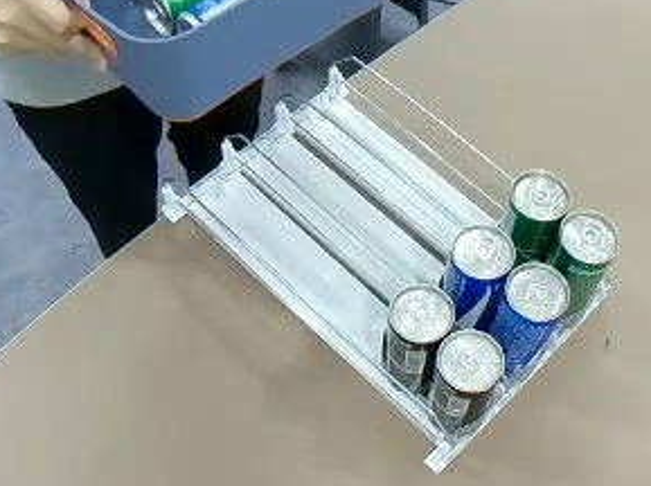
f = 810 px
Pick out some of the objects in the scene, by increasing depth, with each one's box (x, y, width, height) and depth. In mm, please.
blue soda can: [489, 263, 81, 111]; 626 mm
blue soda can: [442, 225, 74, 106]; 635 mm
green soda can: [552, 212, 65, 103]; 651 mm
green soda can: [502, 169, 68, 94]; 669 mm
white can rack: [162, 61, 448, 411]; 812 mm

